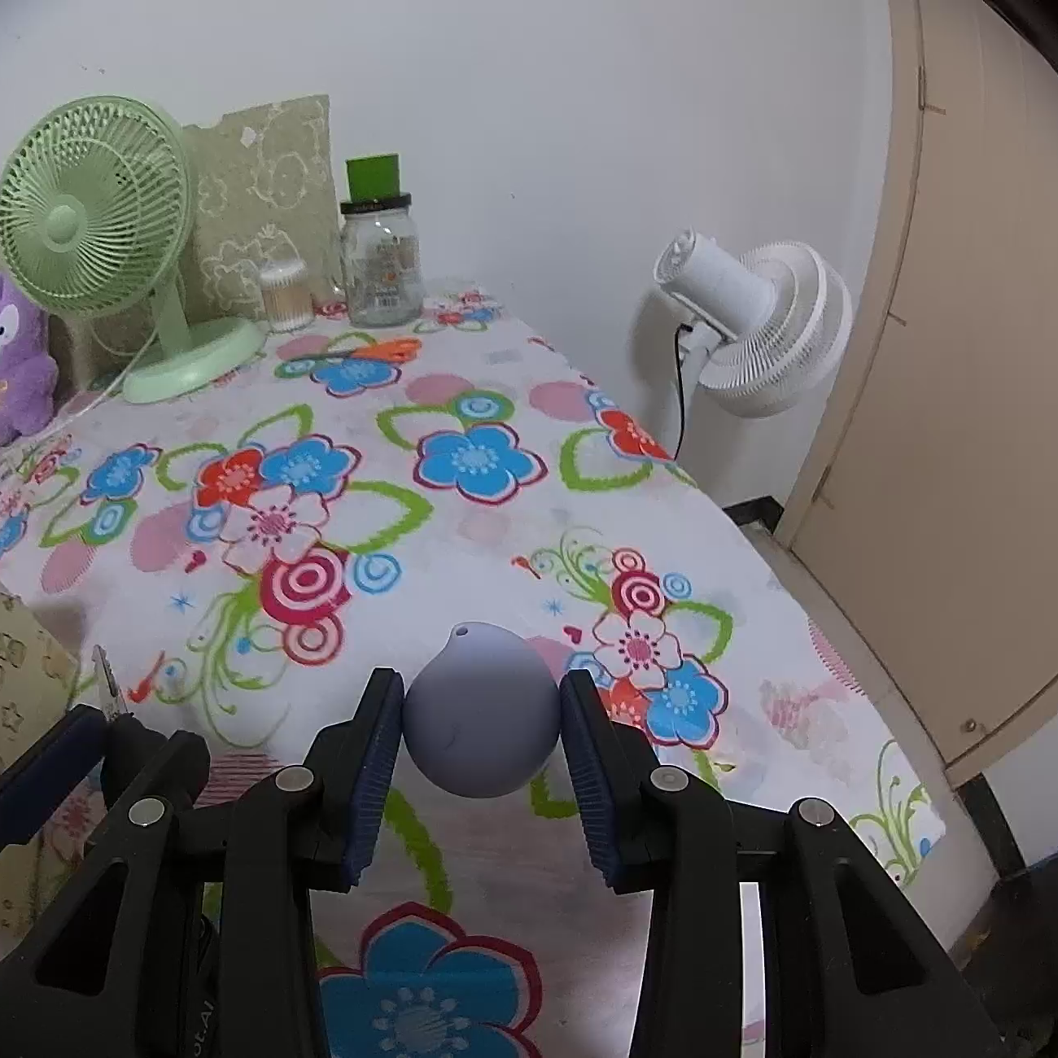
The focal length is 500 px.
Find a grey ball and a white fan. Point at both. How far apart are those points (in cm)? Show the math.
Grey ball: at (482, 710), depth ≈ 11.2 cm
White fan: at (771, 313), depth ≈ 52.5 cm
Gap in the image plane ≈ 52.6 cm
Depth gap = 52.5 − 11.2 = 41.3 cm
Total distance = √(gap in the image plane² + depth gap²) = √(52.6² + 41.3²) = 66.9 cm
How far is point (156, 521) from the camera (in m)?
0.279
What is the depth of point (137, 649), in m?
0.214
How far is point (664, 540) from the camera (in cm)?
25.9
